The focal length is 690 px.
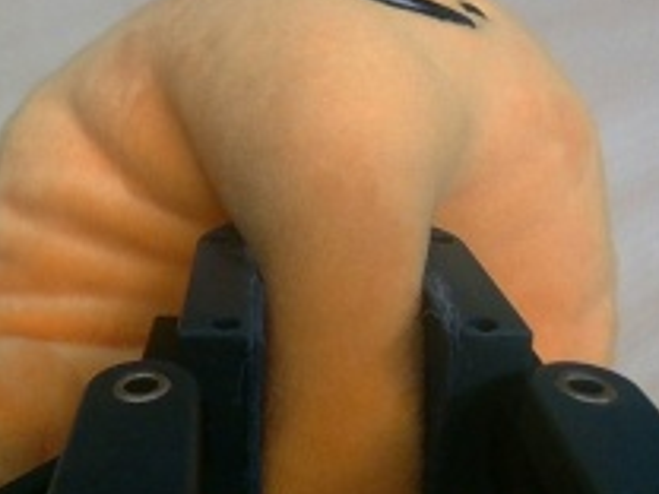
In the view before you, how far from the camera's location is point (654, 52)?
0.30m

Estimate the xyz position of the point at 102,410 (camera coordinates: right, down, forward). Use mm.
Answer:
(-23, 17, 68)

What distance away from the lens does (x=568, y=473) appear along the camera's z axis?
65 millimetres

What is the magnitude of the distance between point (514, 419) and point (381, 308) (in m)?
0.02

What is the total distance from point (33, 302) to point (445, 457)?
6.9 cm

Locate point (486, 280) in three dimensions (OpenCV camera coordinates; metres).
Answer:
(0.021, 0.005, 0.096)

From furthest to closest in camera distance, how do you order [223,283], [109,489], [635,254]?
[635,254]
[223,283]
[109,489]

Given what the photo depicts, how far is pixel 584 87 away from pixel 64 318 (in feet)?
0.77

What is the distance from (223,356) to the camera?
0.08 metres

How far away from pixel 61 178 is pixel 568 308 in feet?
0.34

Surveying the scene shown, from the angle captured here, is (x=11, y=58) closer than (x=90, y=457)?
No

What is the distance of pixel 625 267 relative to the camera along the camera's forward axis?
236 millimetres

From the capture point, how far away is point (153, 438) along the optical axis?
64mm

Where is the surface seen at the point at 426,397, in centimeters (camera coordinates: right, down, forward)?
(1.2, 1.9, 9.0)

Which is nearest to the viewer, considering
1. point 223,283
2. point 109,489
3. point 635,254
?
point 109,489

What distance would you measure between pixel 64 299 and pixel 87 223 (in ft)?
0.04

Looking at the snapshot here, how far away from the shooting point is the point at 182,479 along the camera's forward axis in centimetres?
5.9

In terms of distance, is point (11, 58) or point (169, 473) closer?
point (169, 473)

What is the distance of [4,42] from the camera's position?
0.26 metres

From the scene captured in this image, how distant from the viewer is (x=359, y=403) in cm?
9.0

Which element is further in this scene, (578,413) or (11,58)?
(11,58)

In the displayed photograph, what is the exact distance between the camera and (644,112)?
0.910 ft
